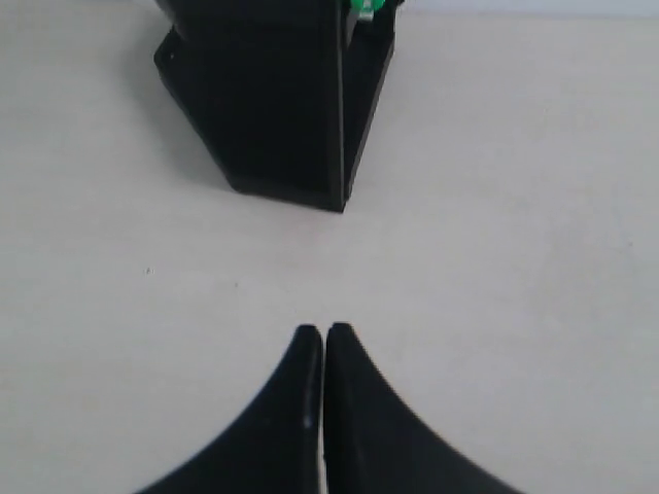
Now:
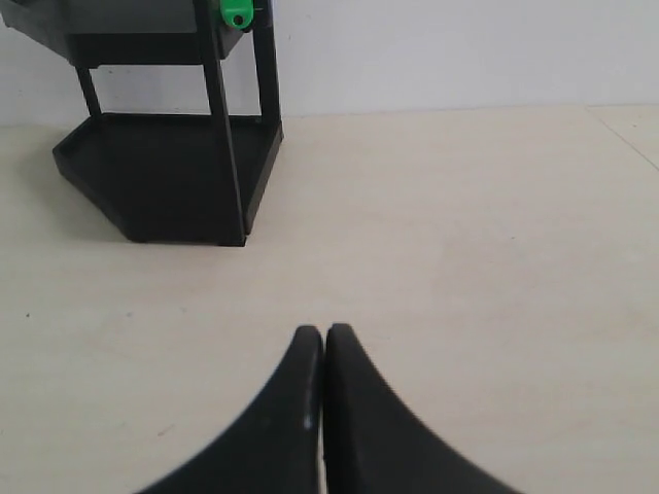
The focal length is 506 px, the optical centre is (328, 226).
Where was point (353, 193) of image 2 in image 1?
[464, 152]
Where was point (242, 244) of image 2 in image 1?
[341, 210]
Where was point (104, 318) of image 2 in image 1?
[213, 283]
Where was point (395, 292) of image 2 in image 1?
[491, 300]
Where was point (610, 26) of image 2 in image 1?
out of view
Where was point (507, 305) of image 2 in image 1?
[607, 336]
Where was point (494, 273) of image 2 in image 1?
[603, 291]
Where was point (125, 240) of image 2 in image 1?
[228, 187]
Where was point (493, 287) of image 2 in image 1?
[597, 310]
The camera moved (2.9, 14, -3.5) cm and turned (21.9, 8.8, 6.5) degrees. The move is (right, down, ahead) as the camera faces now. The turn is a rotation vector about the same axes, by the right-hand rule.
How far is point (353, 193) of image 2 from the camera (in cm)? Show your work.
Same point in image 1: (464, 152)
Lens distortion: small
With the camera's turn undone = (464, 152) rotated by (-21.9, -8.8, -6.5) degrees = (386, 337)
Disparity in y = 337 - 193 = 144 px
Pixels from centre = 337 - 226 = 111 px
Depth = (focal length * move down - pixels from centre * move ahead) / disparity = (506 * 14 - 111 * (-3.5)) / 144 = (7084 - (-388.5)) / 144 = 7472.5 / 144 = 51.9 cm
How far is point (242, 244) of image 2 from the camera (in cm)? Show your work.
Same point in image 1: (341, 210)
Lens distortion: small
With the camera's turn undone = (341, 210) rotated by (-21.9, -8.8, -6.5) degrees = (270, 415)
Disparity in y = 415 - 244 = 171 px
Pixels from centre = 415 - 226 = 189 px
Depth = (focal length * move down - pixels from centre * move ahead) / disparity = (506 * 14 - 189 * (-3.5)) / 171 = (7084 - (-661.5)) / 171 = 7745.5 / 171 = 45.3 cm
